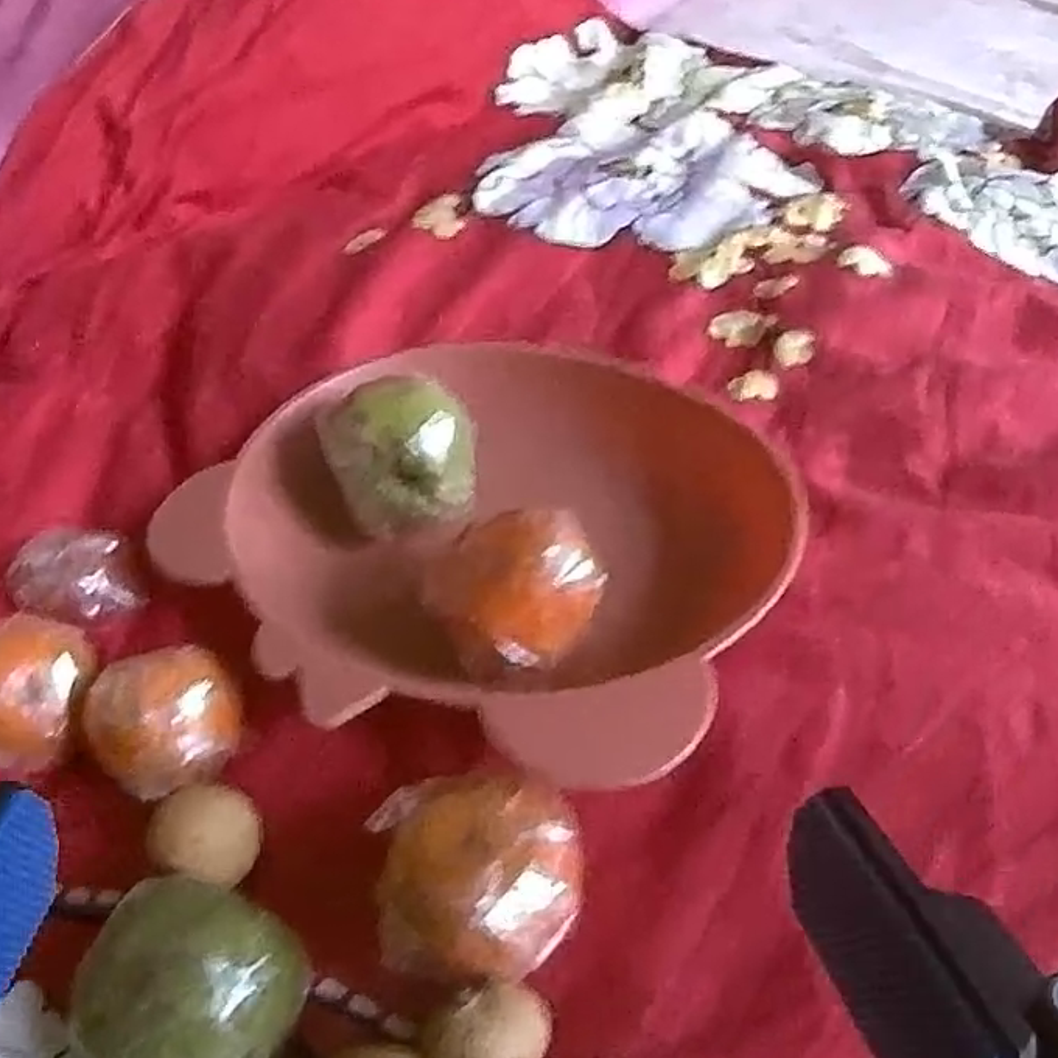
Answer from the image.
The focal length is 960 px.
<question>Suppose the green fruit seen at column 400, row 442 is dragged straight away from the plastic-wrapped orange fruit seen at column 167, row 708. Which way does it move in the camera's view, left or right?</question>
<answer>right</answer>
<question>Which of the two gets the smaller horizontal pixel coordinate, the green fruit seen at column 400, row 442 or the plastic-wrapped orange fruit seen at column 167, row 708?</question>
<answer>the plastic-wrapped orange fruit</answer>
